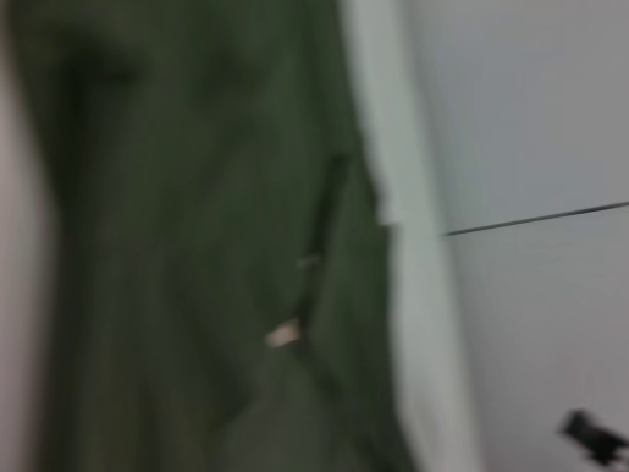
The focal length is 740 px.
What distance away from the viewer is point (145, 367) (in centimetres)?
27.6

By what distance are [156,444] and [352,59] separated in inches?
21.06

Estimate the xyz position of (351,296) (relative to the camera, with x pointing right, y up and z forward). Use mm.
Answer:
(26, -44, 538)

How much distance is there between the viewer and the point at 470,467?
87.7cm

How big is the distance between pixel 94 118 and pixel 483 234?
27.62 inches

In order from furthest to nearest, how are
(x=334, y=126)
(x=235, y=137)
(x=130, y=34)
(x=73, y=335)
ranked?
(x=334, y=126)
(x=235, y=137)
(x=130, y=34)
(x=73, y=335)

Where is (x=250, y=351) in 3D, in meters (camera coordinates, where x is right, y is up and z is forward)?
(-0.031, -0.057, 0.367)

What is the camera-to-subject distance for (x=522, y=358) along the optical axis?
34.86 inches

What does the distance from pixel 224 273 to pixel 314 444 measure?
13.1cm

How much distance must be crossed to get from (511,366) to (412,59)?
0.41 metres

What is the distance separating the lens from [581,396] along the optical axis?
860 mm

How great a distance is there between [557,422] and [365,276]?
41.0 cm

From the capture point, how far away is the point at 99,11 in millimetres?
296

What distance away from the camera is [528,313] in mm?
889

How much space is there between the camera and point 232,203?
380 millimetres

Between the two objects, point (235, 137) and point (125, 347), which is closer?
point (125, 347)

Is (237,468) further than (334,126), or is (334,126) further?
(334,126)

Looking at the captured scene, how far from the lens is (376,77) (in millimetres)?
853

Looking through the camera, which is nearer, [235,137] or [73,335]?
[73,335]

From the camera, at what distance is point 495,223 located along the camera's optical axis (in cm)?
91.3

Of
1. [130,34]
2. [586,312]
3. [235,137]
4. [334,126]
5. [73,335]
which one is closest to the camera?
[73,335]

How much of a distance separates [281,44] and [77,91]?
0.26 m

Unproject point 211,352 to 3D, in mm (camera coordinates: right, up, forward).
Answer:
(-45, -51, 327)
